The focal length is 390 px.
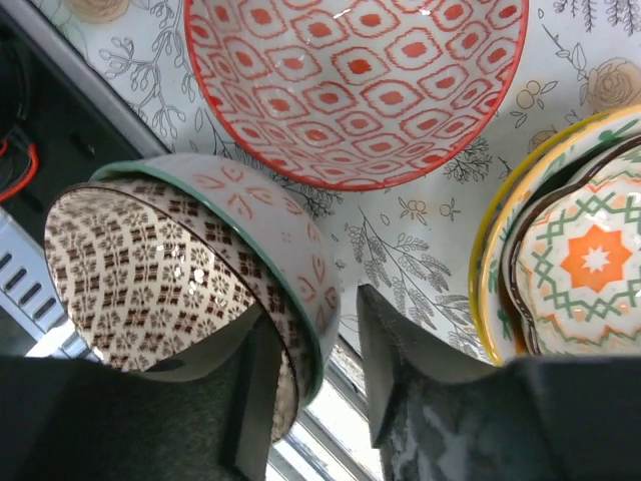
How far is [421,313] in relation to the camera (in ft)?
0.67

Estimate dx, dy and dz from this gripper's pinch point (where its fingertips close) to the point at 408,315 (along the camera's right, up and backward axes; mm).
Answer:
(45, -18, -56)

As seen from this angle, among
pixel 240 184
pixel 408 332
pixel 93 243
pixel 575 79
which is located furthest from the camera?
pixel 575 79

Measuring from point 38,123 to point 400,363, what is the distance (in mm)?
213

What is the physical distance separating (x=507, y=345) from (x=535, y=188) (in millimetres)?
58

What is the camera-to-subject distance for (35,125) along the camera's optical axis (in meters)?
0.19

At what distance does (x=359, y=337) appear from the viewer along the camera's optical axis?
93 millimetres

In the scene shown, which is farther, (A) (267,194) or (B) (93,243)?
(B) (93,243)

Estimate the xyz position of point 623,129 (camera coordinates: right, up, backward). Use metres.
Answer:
(0.098, 0.038, -0.127)

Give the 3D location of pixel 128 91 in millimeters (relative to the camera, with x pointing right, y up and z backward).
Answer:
(-98, 77, -195)

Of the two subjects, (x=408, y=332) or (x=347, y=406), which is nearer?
(x=408, y=332)

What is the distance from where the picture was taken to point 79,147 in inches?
7.66

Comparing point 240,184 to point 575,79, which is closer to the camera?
point 240,184

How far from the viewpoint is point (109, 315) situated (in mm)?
176

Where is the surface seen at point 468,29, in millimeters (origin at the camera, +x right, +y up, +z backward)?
(59, 88, -159)

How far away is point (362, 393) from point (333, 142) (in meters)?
0.13

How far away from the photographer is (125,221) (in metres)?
0.17

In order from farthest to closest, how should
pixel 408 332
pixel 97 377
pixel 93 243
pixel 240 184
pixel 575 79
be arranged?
pixel 575 79
pixel 93 243
pixel 240 184
pixel 408 332
pixel 97 377

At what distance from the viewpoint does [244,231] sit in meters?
0.11

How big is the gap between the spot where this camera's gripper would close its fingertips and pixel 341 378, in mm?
83

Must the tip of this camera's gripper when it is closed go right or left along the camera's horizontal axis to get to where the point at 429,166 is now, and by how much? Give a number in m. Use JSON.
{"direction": "right", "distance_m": 0.039}

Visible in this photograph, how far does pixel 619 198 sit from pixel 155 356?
0.21m

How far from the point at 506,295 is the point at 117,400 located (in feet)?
0.45

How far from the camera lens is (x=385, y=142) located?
6.73 inches

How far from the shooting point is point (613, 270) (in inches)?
6.58

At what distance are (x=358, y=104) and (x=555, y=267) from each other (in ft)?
0.37

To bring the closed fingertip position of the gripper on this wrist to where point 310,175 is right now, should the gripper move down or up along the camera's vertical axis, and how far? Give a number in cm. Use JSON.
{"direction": "up", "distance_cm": 4.4}
